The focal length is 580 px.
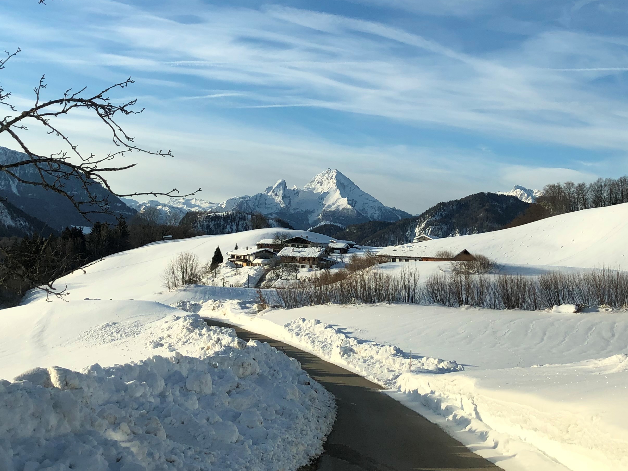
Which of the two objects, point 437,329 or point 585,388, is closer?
point 585,388

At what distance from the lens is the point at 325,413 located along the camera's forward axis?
38.8 feet

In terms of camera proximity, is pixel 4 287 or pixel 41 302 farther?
pixel 41 302

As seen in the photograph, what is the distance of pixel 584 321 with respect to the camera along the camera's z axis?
34.9 m

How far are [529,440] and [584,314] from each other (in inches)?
1262

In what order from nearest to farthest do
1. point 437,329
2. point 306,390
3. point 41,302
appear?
point 306,390
point 437,329
point 41,302

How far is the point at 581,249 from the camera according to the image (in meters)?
71.8

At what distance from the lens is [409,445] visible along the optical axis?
9.54 metres

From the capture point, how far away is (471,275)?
55.2 metres

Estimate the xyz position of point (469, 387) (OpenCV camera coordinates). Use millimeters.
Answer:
(3290, 3198, 12363)

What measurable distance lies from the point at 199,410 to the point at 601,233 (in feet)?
252

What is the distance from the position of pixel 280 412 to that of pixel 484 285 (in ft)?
134

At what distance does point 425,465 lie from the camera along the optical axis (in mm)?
8328

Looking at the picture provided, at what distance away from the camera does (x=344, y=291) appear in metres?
50.9

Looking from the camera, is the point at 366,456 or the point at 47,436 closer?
the point at 47,436

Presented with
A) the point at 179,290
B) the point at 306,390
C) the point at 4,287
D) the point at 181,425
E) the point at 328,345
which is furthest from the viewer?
the point at 179,290

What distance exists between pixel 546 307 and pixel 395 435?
1490 inches

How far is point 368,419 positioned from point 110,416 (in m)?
6.03

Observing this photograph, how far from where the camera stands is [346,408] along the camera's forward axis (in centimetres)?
1285

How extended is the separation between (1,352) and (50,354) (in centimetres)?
367

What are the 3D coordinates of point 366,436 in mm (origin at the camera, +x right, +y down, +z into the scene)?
(914, 3464, 10193)

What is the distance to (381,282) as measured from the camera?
51.2m

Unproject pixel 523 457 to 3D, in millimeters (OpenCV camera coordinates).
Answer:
(2986, 3157, 8333)
